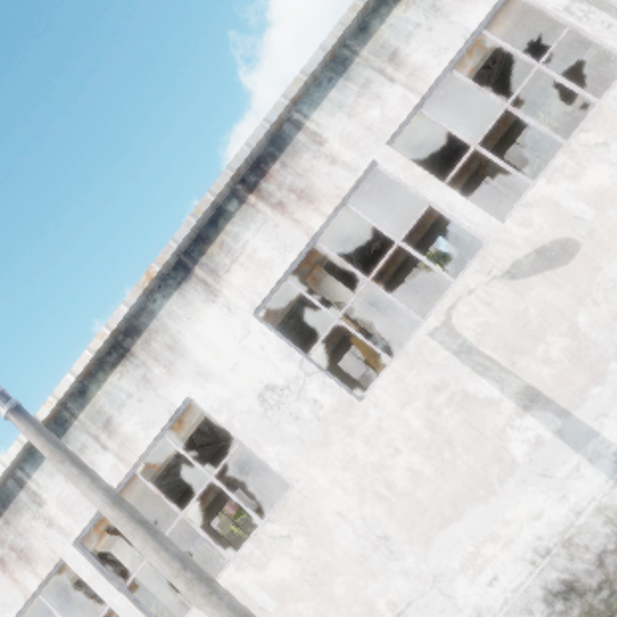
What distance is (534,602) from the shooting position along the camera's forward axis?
1081cm

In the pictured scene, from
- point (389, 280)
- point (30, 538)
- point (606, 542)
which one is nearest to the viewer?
point (606, 542)

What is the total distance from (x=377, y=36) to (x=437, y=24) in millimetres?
1112

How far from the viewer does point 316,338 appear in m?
30.4

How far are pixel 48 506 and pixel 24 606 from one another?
204cm

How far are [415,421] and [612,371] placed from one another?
339 centimetres

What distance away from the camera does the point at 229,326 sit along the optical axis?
478 inches

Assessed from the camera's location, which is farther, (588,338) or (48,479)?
(48,479)

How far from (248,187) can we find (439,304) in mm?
4283

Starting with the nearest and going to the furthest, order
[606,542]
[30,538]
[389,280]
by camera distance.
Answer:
[606,542], [30,538], [389,280]

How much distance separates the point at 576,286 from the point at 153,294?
25.5ft

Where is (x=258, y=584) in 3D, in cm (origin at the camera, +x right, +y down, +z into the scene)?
(-94, 508, 1139)

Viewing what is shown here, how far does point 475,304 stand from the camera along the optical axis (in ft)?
38.2

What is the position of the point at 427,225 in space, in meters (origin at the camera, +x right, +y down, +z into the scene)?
(4.90, -3.45, 27.45)

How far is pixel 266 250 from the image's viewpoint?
483 inches

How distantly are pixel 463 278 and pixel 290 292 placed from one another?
4637 mm

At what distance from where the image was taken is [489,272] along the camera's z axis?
1169cm

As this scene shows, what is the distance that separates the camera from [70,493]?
12.1m

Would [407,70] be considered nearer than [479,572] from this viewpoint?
No

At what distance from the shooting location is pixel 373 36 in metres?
12.6

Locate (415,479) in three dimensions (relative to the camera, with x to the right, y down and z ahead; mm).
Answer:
(1861, 3053, 11327)

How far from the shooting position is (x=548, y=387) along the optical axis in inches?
444

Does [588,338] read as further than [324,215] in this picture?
No
